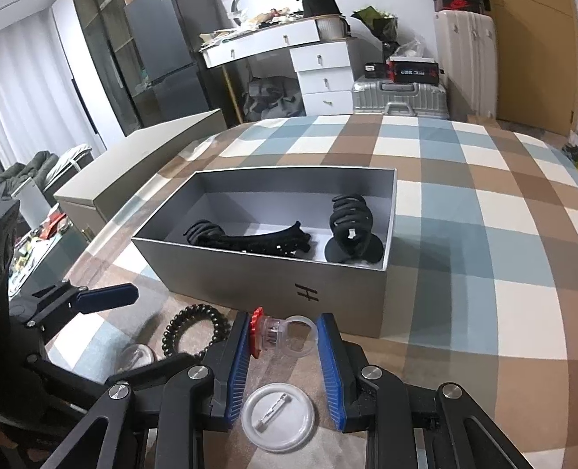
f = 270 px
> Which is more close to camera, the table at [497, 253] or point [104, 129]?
table at [497, 253]
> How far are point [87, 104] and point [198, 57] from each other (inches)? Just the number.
66.0
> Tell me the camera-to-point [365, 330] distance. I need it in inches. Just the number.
5.9
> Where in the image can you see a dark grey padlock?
Not in the image.
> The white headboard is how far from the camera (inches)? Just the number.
White headboard not found.
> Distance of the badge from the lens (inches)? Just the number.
4.9
